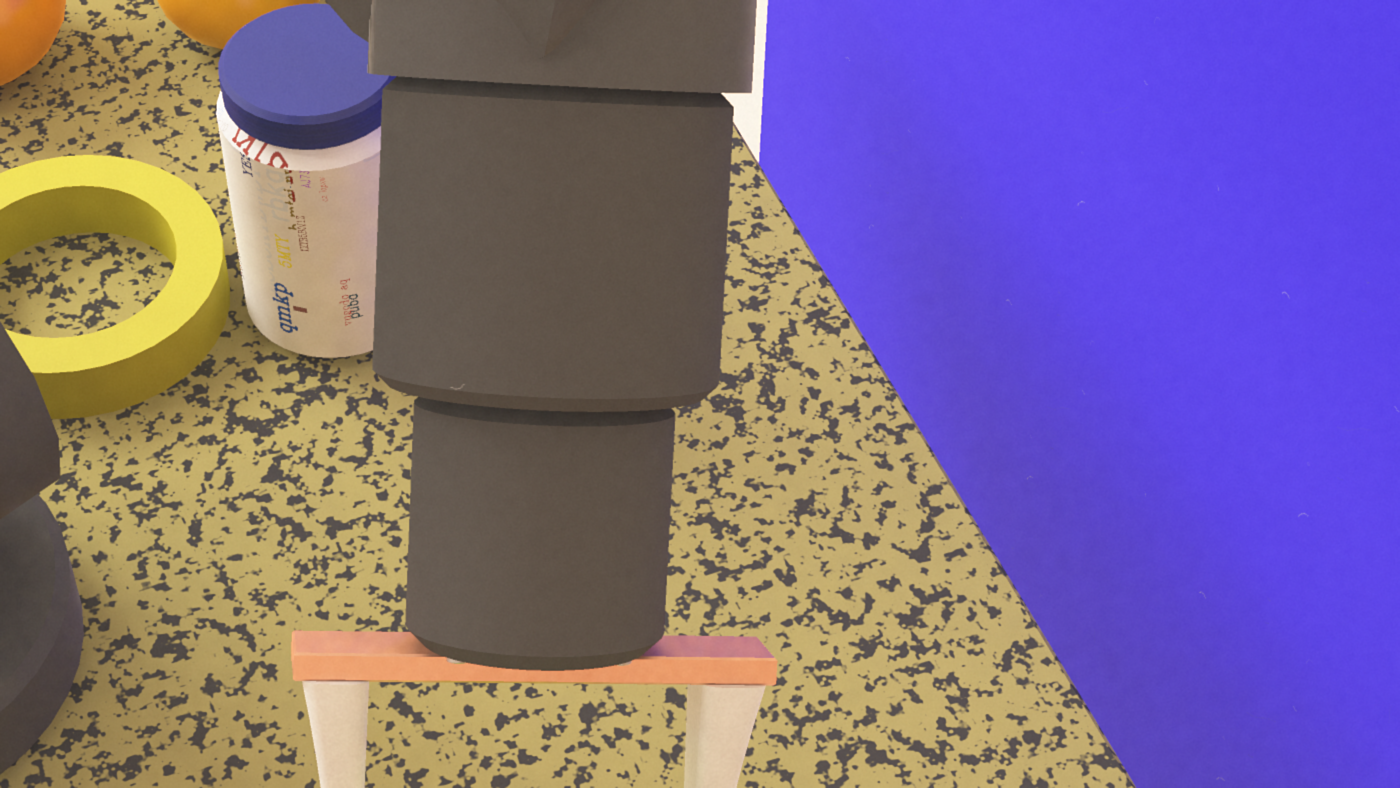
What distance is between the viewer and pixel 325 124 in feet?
2.747

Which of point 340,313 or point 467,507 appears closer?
point 467,507

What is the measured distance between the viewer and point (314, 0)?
1.014 m

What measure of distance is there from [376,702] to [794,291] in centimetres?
23.1

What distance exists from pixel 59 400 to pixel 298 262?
9.8 centimetres

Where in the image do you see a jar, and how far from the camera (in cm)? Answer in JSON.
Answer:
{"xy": [304, 176], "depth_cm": 85.0}

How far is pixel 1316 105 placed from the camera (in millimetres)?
878

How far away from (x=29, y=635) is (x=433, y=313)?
336 millimetres

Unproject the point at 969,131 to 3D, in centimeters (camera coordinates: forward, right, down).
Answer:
(116.4, 12.1, -11.8)

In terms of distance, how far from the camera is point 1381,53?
0.831 metres

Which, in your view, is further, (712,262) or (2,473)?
(2,473)

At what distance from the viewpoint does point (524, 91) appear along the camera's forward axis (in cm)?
50.1

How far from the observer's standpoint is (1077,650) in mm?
1210

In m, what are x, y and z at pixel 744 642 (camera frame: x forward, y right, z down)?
(0.563, 0.010, 0.054)

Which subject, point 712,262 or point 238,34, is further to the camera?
point 238,34

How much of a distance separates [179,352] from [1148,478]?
0.415 metres

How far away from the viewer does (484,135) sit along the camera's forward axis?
50.3 cm

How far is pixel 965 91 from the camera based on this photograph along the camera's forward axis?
1.156m
